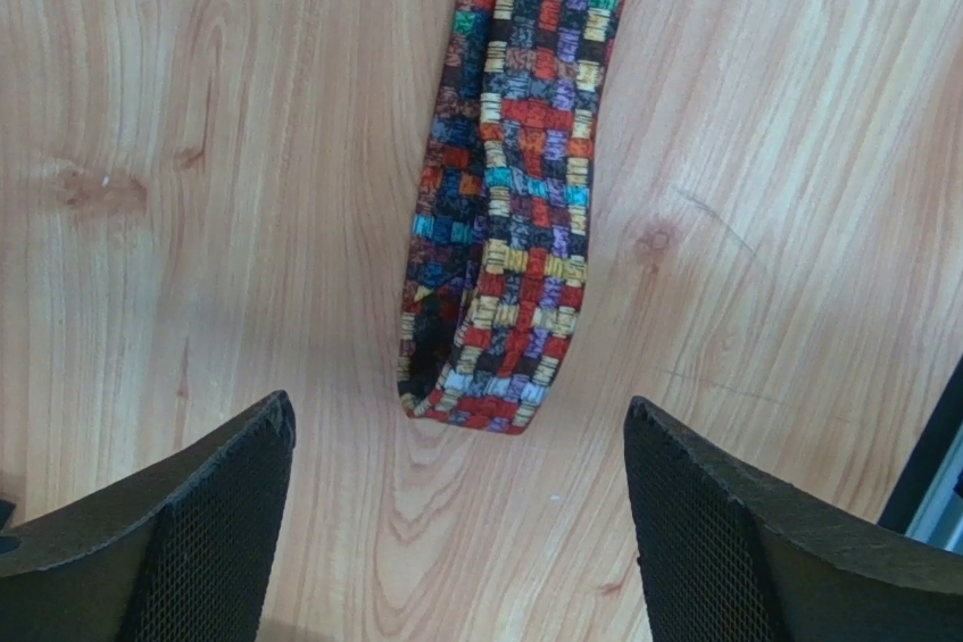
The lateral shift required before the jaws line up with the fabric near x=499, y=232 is 1.0 centimetres right.
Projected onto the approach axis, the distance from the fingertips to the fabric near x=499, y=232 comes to 6.0 centimetres.
